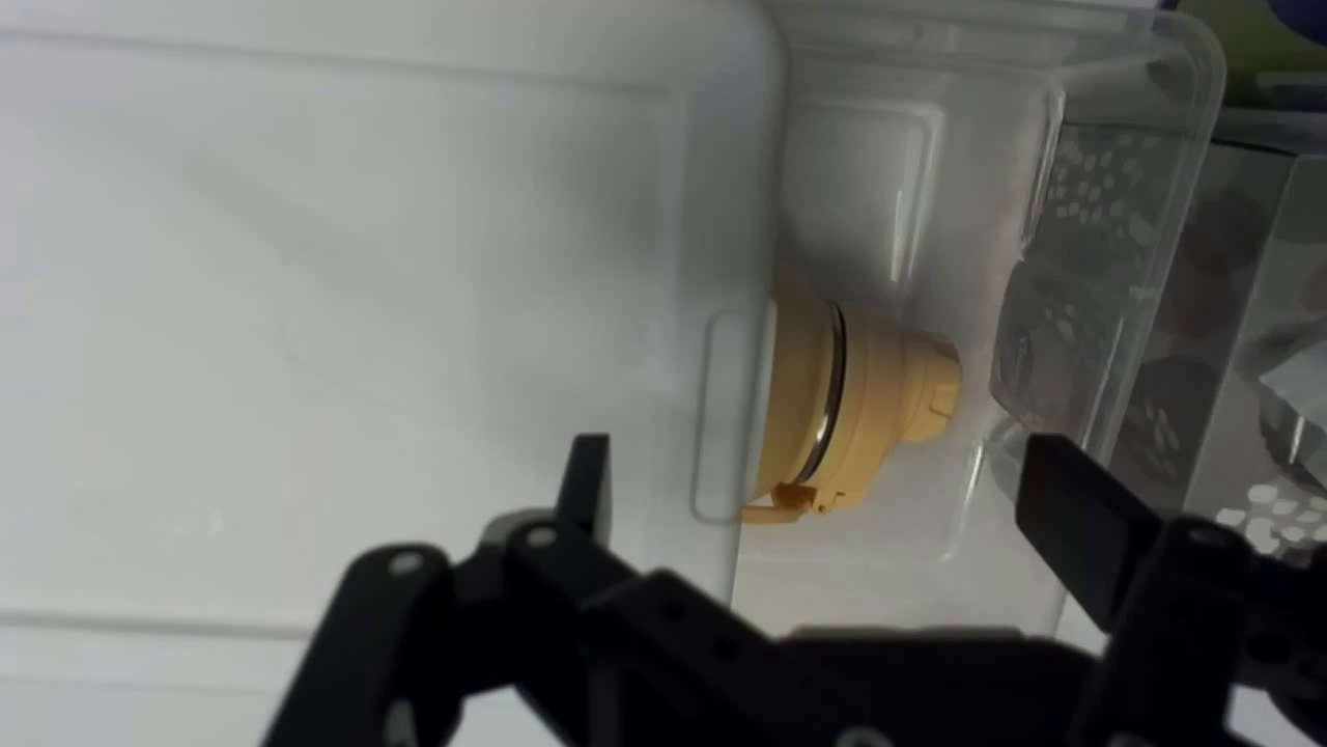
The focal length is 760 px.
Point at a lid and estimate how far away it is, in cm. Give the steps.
Pixel: (865, 405)
Opposite edges: (843, 508), (872, 314)
Apparent size = sqrt((872 - 843)^2 + (508 - 314)^2) = 196 px
Physical size ≈ 7.0 cm
Distance = focal length * physical size / apparent size = 760 * 7.0 / 196 = 27.1 cm
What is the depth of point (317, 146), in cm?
16.8
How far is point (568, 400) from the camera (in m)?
0.188
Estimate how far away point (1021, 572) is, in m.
0.328
